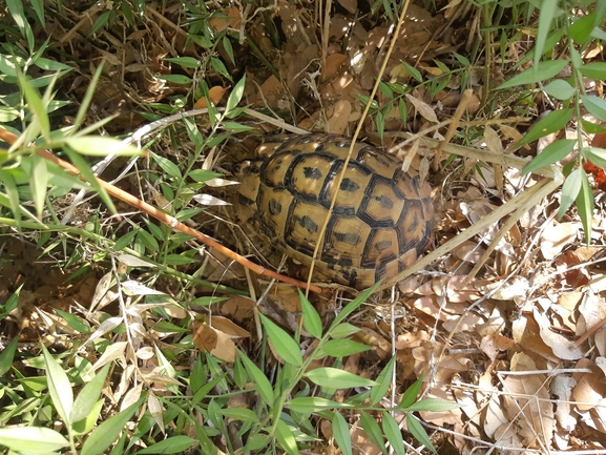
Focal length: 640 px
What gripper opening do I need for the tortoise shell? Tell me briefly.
About 0.114m.
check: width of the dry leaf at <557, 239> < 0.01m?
nope
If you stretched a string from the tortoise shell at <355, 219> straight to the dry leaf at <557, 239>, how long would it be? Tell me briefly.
About 0.186m, straight-line.
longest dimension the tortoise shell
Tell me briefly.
Best guess, 0.172m.
